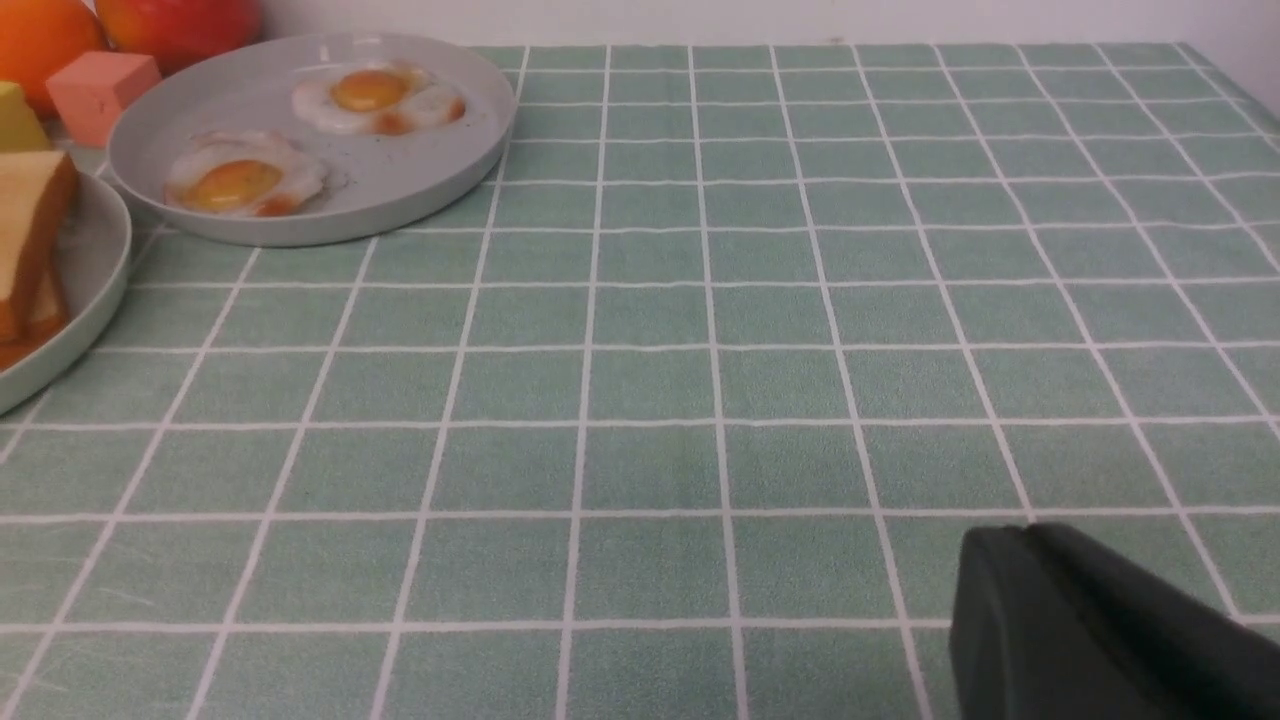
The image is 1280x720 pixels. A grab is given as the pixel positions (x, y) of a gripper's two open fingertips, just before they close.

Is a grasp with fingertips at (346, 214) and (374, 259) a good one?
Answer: Yes

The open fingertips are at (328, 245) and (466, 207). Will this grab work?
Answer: No

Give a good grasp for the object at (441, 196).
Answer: [[302, 278], [312, 211]]

